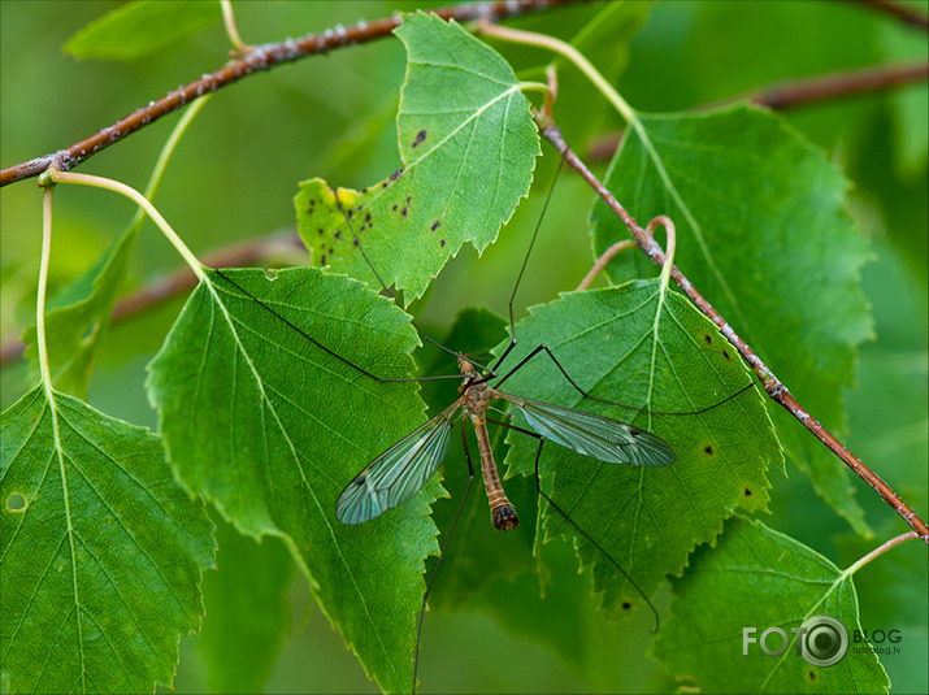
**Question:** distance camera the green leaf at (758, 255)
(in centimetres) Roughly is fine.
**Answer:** roughly 14 centimetres

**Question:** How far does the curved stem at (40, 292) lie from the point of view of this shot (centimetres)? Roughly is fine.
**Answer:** roughly 12 centimetres

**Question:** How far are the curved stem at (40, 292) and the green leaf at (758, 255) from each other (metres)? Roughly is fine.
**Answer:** roughly 0.08 metres

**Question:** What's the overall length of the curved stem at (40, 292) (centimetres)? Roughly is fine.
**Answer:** roughly 2 centimetres

